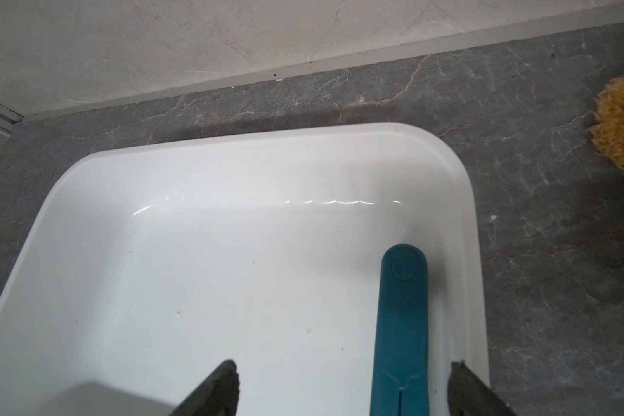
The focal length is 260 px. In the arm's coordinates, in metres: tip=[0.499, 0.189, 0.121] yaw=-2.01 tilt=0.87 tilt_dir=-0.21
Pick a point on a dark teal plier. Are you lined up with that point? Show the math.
Dark teal plier: pixel (399, 399)
Spot straight below the gripper: (378, 357)
Error right in the picture ≈ 0.011 m
Error up in the picture ≈ -0.021 m
Picture right, in the arm's axes = (cos(yaw), sin(yaw)) = (cos(-2.01), sin(-2.01)) = (-0.425, -0.905)
Picture up, in the arm's axes = (-sin(yaw), cos(yaw)) = (0.905, -0.425)
Move = error right × picture right + error up × picture up = 0.011 × (-0.425, -0.905) + (-0.021) × (0.905, -0.425) = (-0.024, -0.001) m
Target = tip + move = (0.499, 0.189) + (-0.024, -0.001) = (0.475, 0.188) m
Length of the move = √((-0.024)² + (-0.001)²) = 0.024 m
Lined up (within 0.02 m)? 0.024 ≥ 0.02, so no
